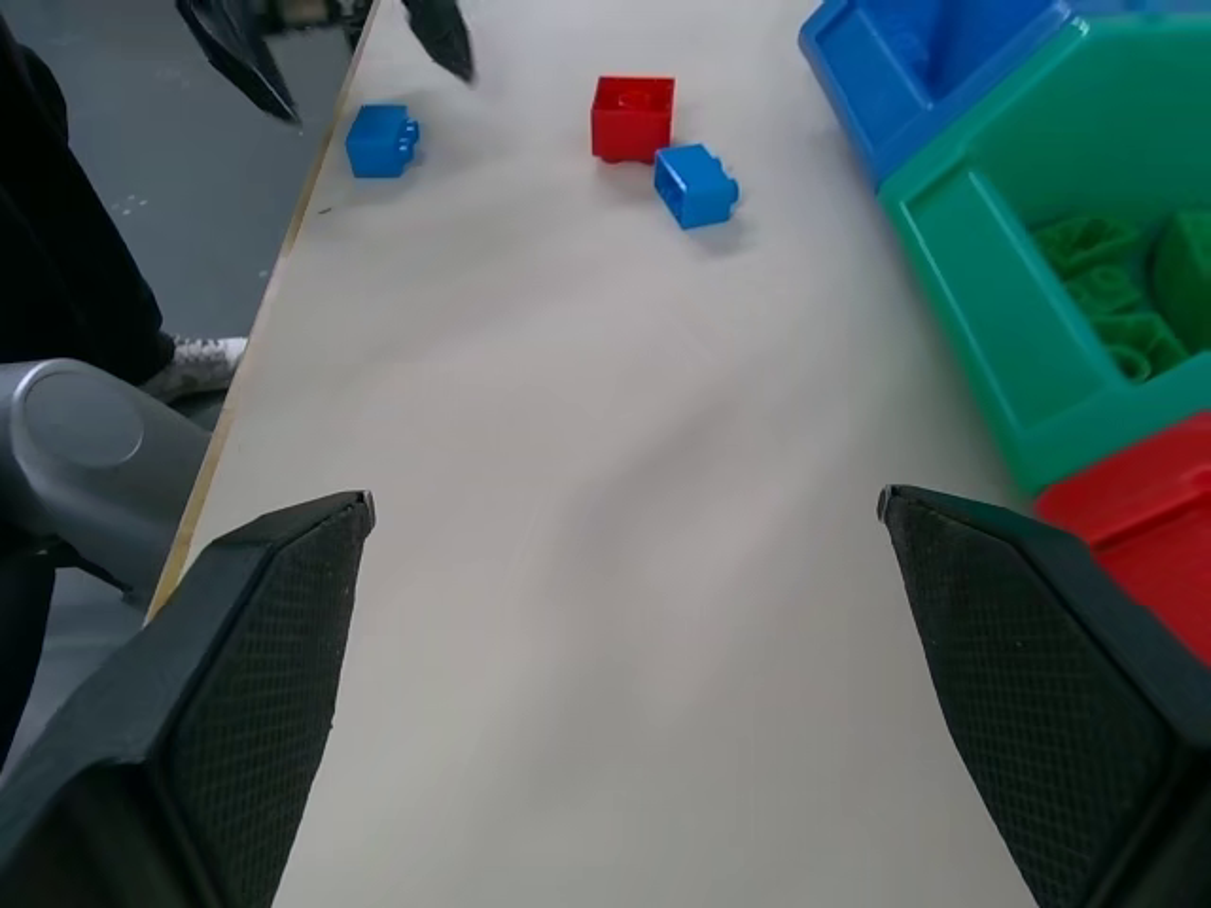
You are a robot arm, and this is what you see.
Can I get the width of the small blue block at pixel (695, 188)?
2.9 cm
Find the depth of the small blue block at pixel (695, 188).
26.9 cm
